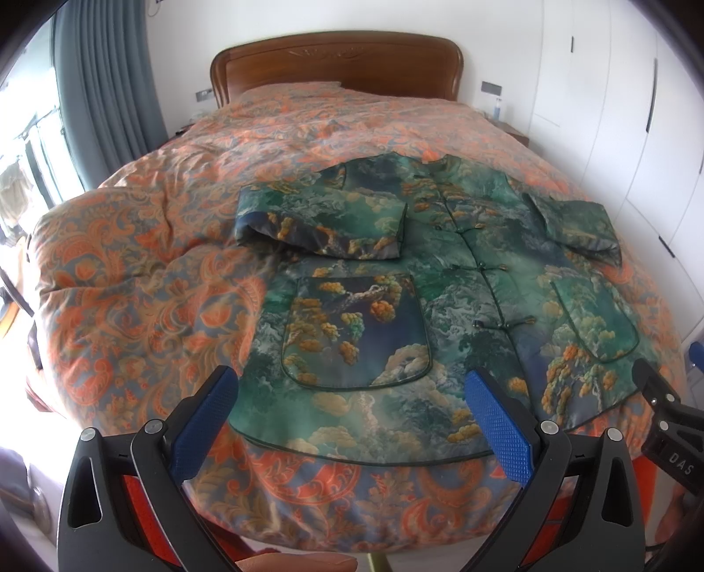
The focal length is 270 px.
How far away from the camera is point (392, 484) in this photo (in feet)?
0.603

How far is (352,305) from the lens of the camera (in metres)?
0.275

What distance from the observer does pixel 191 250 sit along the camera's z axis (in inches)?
15.73

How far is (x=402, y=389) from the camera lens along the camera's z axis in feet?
0.700

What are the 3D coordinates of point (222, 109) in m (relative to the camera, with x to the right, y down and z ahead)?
(-0.730, -1.042, 1.161)

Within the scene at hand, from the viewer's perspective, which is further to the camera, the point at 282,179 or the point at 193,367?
the point at 282,179

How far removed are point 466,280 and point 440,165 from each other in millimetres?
364

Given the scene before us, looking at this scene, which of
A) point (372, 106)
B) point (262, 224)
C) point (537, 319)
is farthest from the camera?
point (372, 106)

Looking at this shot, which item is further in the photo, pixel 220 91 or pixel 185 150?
pixel 220 91

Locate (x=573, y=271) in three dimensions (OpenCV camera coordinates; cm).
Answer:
(34.2, -2.9, 30.4)

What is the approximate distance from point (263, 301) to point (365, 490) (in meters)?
0.231

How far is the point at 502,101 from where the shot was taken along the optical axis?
1473 mm

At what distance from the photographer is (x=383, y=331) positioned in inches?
9.96

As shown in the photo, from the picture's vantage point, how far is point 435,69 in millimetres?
1302

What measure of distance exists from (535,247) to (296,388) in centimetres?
38.3

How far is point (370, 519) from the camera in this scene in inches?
6.83

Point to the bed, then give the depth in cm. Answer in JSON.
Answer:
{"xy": [132, 247], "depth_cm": 36.4}

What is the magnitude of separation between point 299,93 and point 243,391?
4.976ft
